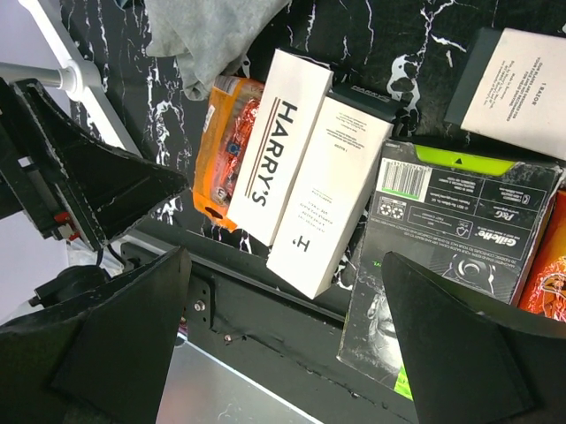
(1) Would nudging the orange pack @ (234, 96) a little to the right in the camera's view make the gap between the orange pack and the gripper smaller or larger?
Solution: Smaller.
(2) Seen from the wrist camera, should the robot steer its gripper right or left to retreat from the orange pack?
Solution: Right.
